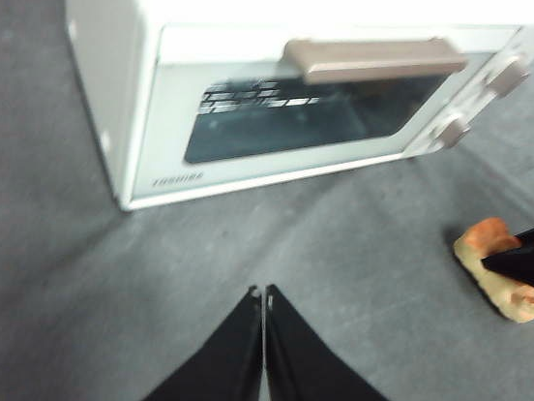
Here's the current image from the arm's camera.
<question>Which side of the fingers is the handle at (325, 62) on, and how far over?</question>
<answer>Taken left-right from the claw, the handle is located 0.033 m to the right.</answer>
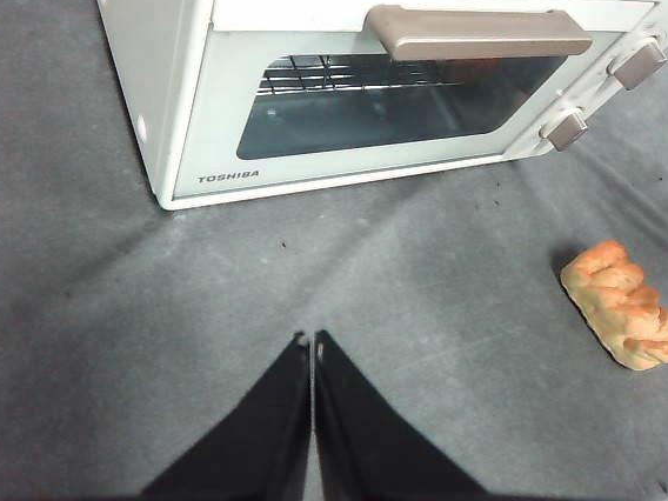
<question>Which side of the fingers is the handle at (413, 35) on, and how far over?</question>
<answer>Taken left-right from the claw, the handle is located 0.043 m to the right.</answer>
